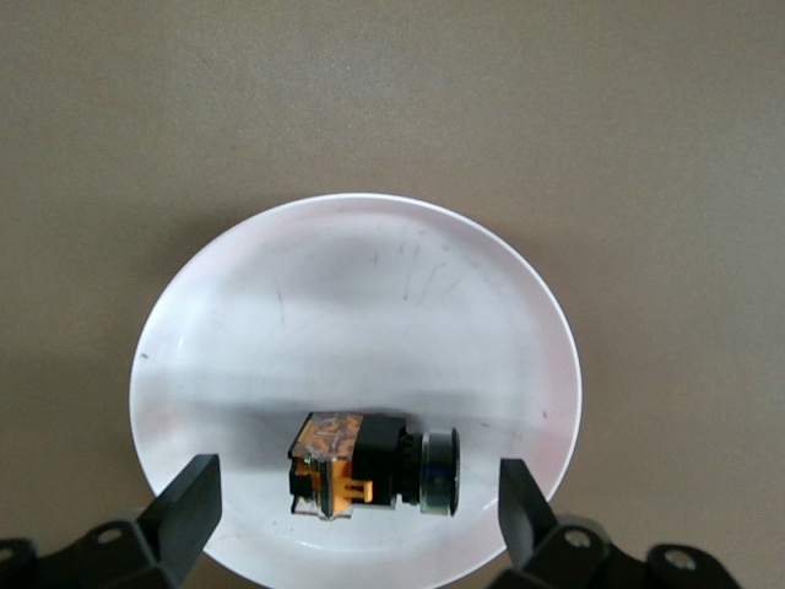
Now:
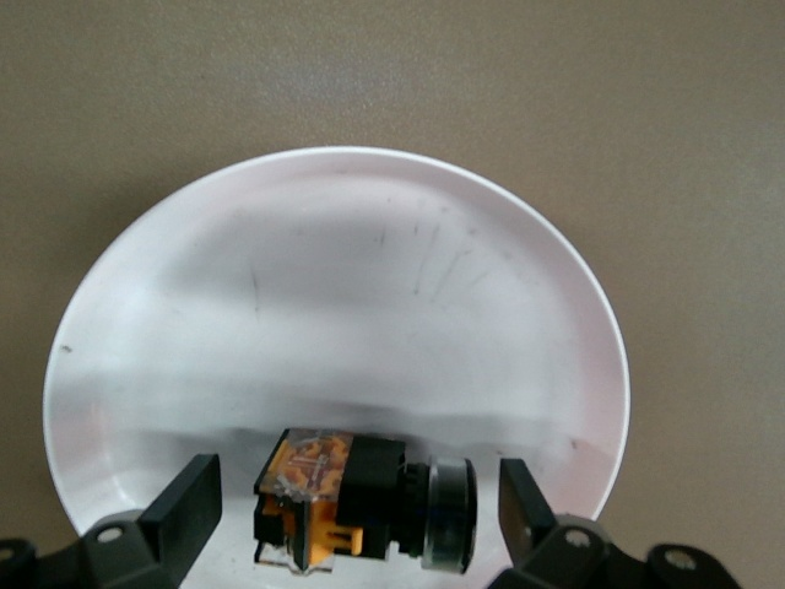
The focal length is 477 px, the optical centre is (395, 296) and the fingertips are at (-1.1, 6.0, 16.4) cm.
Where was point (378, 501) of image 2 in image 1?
[383, 460]
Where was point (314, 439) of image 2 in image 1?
[333, 419]
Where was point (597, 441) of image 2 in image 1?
[560, 411]
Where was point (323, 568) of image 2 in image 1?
[344, 515]
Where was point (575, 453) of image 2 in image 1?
[545, 421]
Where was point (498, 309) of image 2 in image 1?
[472, 307]
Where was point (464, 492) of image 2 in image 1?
[449, 452]
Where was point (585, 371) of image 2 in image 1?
[545, 354]
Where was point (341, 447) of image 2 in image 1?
[354, 423]
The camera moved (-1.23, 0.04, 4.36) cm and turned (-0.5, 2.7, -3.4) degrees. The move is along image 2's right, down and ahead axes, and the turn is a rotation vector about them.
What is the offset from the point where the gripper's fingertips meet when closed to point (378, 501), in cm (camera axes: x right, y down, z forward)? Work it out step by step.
In image 1: (383, 460)
Lens distortion: small
With the camera's turn undone = (383, 460) rotated by (0.5, -2.7, 3.4) degrees = (351, 454)
Disparity in y = 454 - 501 = -47 px
Pixels from centre = 454 - 296 = 158 px
Depth = (focal length × move down - pixels from centre × move ahead) / disparity = (477 × 0.04 - 158 × 4.36) / (-47) = (19.08 - 688.88) / (-47) = -669.8 / (-47) = 14.3 cm
Right of the camera = (x - centre x) × depth / focal length = (378 - 395) × 14.3 / 477 = -0.5 cm
Down from the camera = (y - centre y) × depth / focal length = (501 - 296) × 14.3 / 477 = 6.1 cm
From the fingertips = (right, down, depth) - fingertips = (-0.5, 6.1, 14.3) - (-1.1, 6.0, 16.4) = (0.6, 0.1, -2.1) cm
If I closed now, would that point be between the fingertips? yes
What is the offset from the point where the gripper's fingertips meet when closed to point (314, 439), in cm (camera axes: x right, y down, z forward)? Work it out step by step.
In image 1: (333, 419)
Lens distortion: small
With the camera's turn undone = (333, 419) rotated by (0.5, -2.7, 3.4) degrees = (303, 411)
Disparity in y = 411 - 439 = -28 px
Pixels from centre = 411 - 296 = 115 px
Depth = (focal length × move down - pixels from centre × move ahead) / disparity = (477 × 0.04 - 115 × 4.36) / (-28) = (19.08 - 501.4) / (-28) = -482.32 / (-28) = 17.2 cm
Right of the camera = (x - centre x) × depth / focal length = (314 - 395) × 17.2 / 477 = -2.9 cm
Down from the camera = (y - centre y) × depth / focal length = (439 - 296) × 17.2 / 477 = 5.2 cm
From the fingertips = (right, down, depth) - fingertips = (-2.9, 5.2, 17.2) - (-1.1, 6.0, 16.4) = (-1.8, -0.8, 0.8) cm
If I closed now, would that point be between the fingertips? maybe
